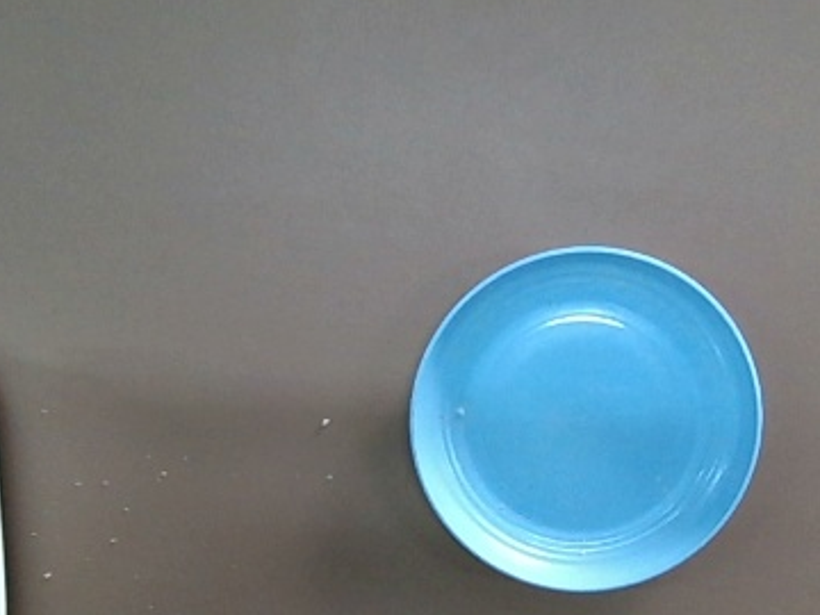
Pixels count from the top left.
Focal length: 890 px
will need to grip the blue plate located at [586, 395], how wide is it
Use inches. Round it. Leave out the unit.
8
